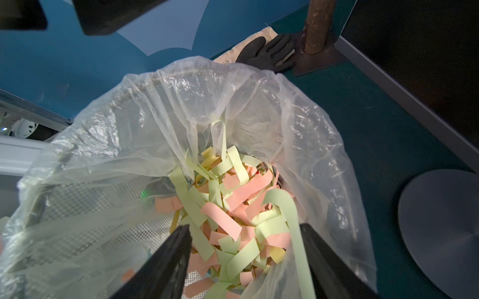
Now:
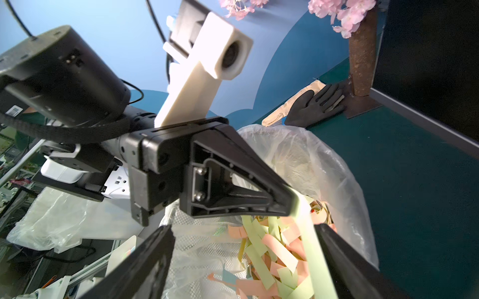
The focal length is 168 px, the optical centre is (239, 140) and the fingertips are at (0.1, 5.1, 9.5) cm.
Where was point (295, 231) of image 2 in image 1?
[239, 196]
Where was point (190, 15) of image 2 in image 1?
out of view
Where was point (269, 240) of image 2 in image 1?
[209, 209]
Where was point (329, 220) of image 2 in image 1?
[274, 182]
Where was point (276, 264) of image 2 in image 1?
[216, 233]
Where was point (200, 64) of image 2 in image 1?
out of view
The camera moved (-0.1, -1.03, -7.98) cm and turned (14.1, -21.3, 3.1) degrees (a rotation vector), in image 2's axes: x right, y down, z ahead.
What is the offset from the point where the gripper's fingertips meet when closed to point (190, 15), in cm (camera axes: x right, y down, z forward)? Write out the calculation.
In image 1: out of view, so can't triangulate
Depth ~ 9.9 cm
Right of the camera ~ -2.9 cm
Down from the camera ~ -6.8 cm
Offset = (right, down, depth) - fingertips = (-2.9, -6.8, 9.9) - (0.1, 5.1, 9.5) = (-3.0, -11.9, 0.4) cm
Between the fingers? no
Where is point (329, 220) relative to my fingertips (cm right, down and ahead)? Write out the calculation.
In image 1: (274, 182)
Lens distortion: small
With the camera's turn undone = (274, 182) rotated by (-14.1, 21.3, -3.1) degrees = (362, 239)
Disparity in x = 362 - 329 = 33 px
Pixels from centre = 362 - 239 = 123 px
Depth = (focal length * move right - pixels from centre * move ahead) / disparity = (168 * (-0.1) - 123 * (-7.98)) / 33 = (-16.8 - (-981.54)) / 33 = 964.74 / 33 = 29.2 cm
Right of the camera ~ 15.6 cm
Down from the camera ~ 13.2 cm
Offset = (right, down, depth) - fingertips = (15.6, 13.2, 29.2) - (0.1, 5.1, 9.5) = (15.5, 8.1, 19.7) cm
Between the fingers? no
